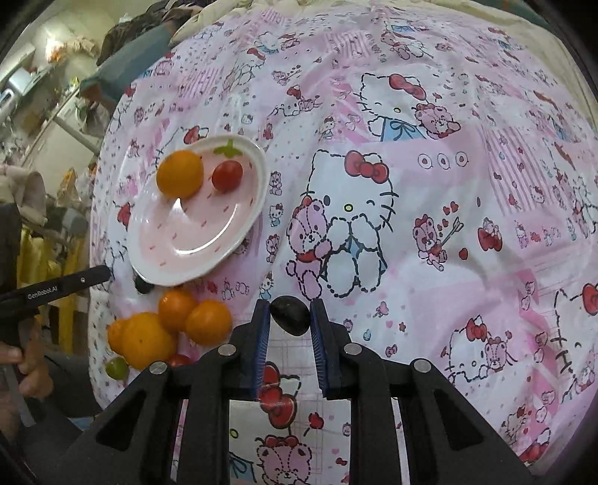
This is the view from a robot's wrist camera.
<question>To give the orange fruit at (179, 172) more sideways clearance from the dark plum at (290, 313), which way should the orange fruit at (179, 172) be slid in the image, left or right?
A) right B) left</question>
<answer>B</answer>
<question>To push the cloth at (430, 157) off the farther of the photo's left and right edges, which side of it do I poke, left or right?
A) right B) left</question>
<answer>A</answer>
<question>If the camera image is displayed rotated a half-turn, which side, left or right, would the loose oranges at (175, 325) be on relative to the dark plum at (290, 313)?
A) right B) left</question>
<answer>A</answer>
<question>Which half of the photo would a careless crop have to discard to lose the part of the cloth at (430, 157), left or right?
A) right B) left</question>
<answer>A</answer>
